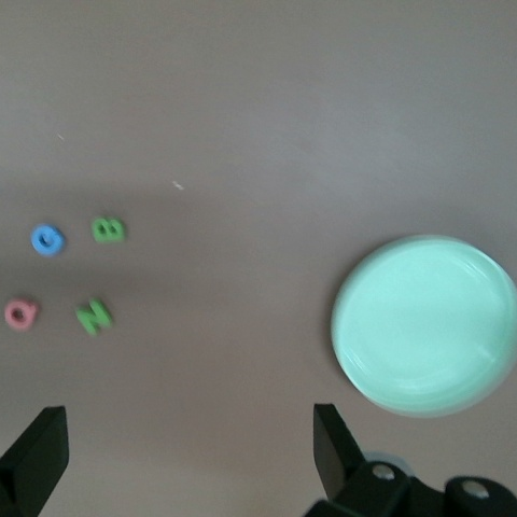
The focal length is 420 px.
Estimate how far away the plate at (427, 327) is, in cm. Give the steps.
True span: about 20.2 cm
Edge pixels: (361, 392), (492, 261)
Span in pixels = sqrt((492 - 361)^2 + (392 - 261)^2) = 185 px
Depth = focal length * true span / span in pixels = 420 * 20.2 / 185 = 45.9 cm
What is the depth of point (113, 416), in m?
0.51
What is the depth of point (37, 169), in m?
0.45
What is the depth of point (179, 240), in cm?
46.1
